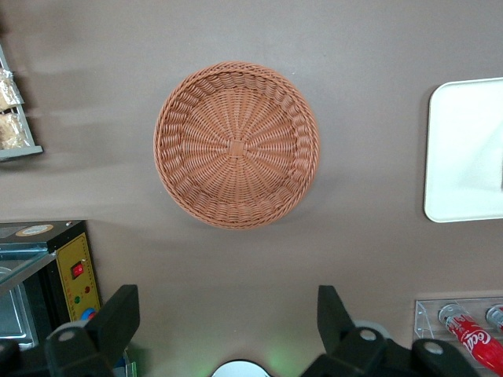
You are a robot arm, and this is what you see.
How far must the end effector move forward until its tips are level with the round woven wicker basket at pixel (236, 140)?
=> 0.430 m
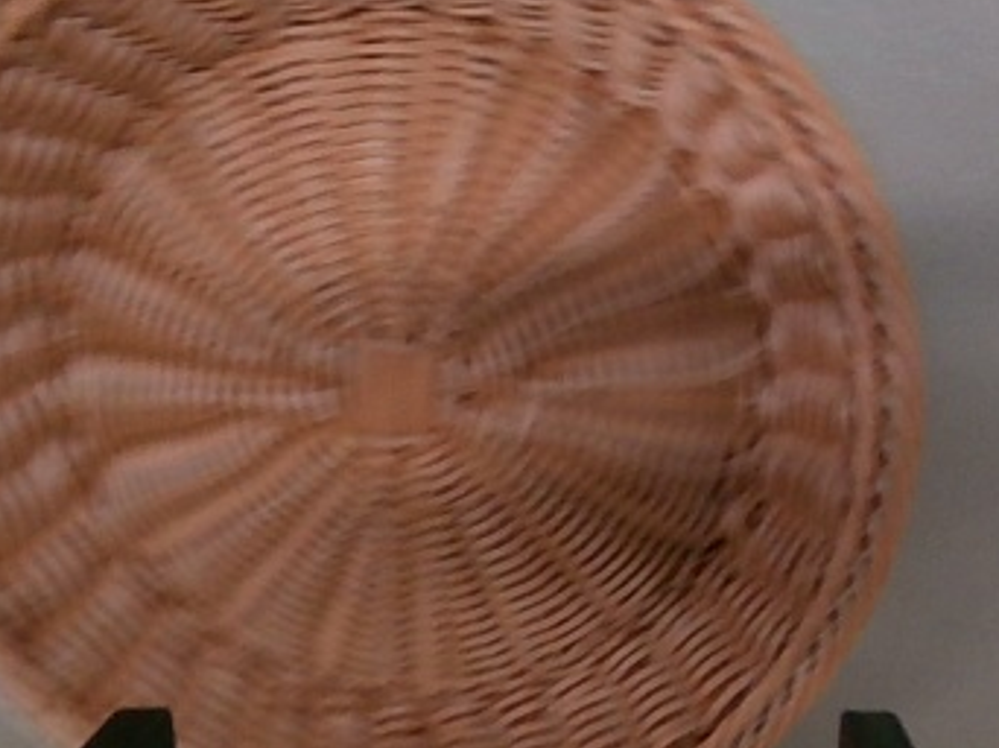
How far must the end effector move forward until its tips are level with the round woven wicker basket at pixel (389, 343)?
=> 0.190 m
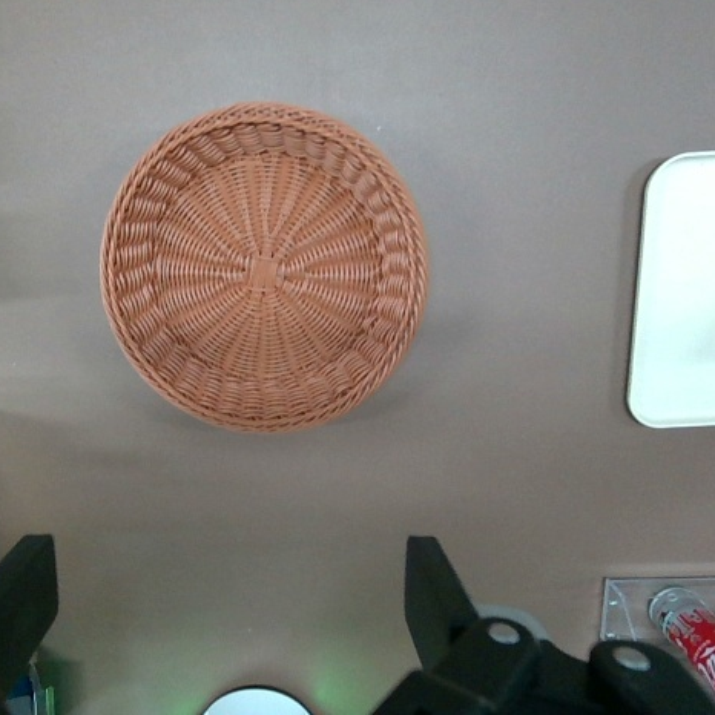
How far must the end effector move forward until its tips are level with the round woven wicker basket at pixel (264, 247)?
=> 0.423 m
